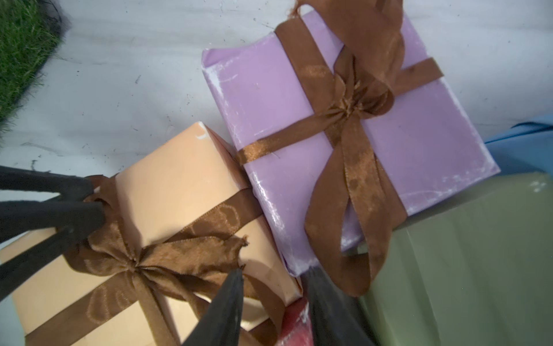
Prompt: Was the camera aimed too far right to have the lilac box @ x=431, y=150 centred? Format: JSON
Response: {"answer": "no"}

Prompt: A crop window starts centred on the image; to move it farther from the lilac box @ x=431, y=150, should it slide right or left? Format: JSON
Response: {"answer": "left"}

